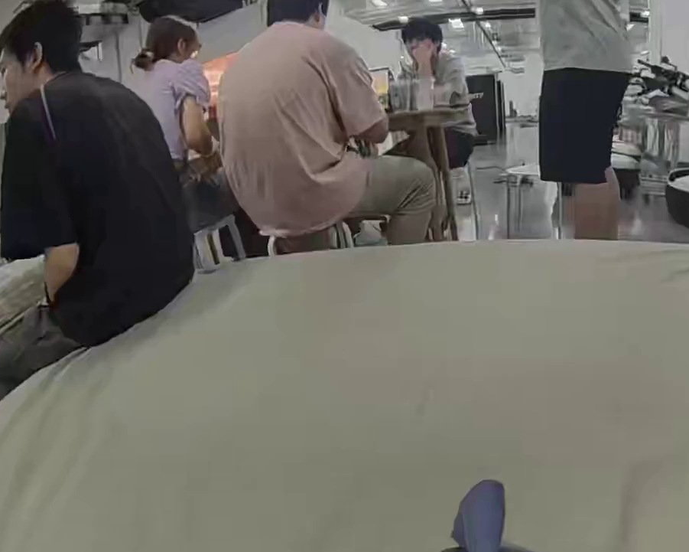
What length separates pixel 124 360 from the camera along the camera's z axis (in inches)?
25.65

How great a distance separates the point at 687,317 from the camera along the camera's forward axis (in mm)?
419

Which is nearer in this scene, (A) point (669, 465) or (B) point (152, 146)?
(A) point (669, 465)

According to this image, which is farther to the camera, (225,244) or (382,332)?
(225,244)

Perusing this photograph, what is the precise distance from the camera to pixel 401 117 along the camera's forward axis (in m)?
1.634

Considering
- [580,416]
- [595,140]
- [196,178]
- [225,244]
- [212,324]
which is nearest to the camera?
[580,416]

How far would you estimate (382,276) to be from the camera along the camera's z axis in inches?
28.53

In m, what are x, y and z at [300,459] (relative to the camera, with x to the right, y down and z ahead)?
(-0.043, 0.151, 0.349)

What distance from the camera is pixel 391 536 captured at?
0.254 m

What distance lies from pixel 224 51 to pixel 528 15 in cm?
487.5

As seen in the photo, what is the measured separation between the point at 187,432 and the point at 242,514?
0.149m

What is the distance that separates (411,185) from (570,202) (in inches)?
21.37

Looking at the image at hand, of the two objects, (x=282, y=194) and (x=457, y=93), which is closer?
(x=282, y=194)

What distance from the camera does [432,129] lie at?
215.5 cm

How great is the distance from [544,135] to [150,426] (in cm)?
120.5

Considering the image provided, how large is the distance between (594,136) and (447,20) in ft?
23.257

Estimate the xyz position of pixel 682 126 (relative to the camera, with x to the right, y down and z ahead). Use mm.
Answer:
(2463, -1334, 2587)

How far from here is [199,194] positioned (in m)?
1.593

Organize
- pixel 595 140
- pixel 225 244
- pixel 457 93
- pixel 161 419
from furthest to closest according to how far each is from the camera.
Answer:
pixel 457 93, pixel 225 244, pixel 595 140, pixel 161 419

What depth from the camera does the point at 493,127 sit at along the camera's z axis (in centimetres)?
687.8

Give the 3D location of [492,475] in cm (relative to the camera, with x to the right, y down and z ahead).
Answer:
(10.4, 14.5, 28.1)

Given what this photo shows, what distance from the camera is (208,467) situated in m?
0.367

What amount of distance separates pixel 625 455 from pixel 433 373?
0.209 meters
